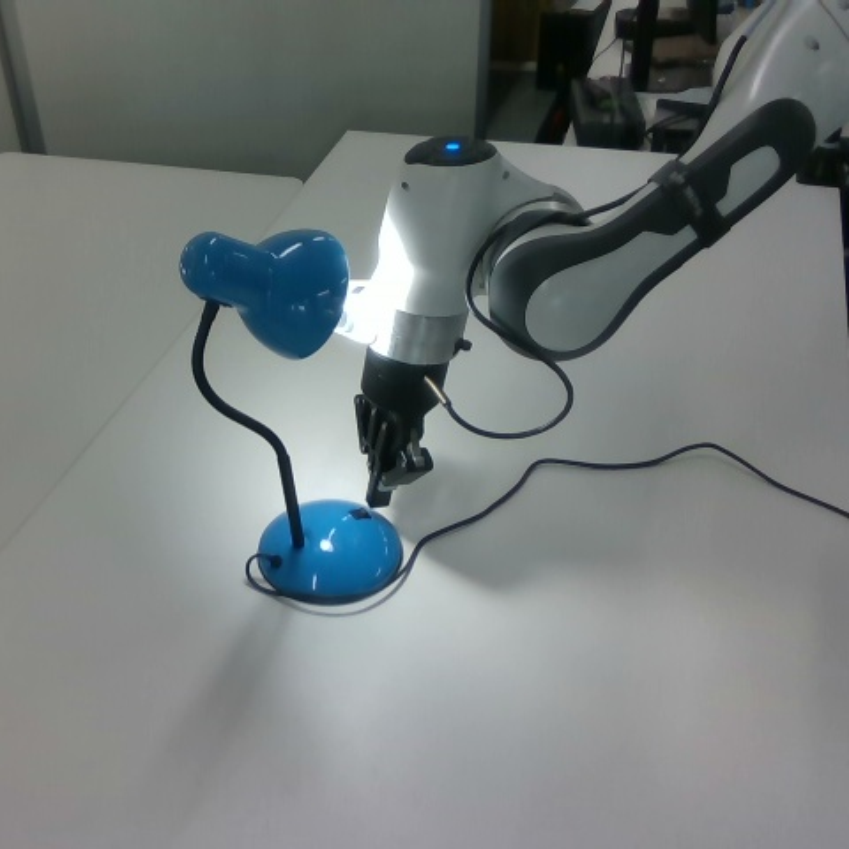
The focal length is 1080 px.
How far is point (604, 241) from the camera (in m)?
0.778
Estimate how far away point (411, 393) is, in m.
0.935
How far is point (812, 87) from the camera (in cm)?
75.9
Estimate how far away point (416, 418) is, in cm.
95.2
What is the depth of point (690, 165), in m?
0.766
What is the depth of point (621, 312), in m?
0.800
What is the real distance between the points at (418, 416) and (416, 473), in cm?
5.1
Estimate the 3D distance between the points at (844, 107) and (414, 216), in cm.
31.5
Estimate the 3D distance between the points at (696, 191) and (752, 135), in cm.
5.2
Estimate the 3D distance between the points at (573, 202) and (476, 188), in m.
0.096
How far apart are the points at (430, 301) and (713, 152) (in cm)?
23.7
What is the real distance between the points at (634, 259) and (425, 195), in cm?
16.4
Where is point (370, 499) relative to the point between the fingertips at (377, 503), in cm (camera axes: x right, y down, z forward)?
-0.8, -0.4, -1.4
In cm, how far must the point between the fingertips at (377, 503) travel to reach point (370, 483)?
2.8
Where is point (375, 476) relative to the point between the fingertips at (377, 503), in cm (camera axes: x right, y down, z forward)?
-0.5, -2.8, -3.5
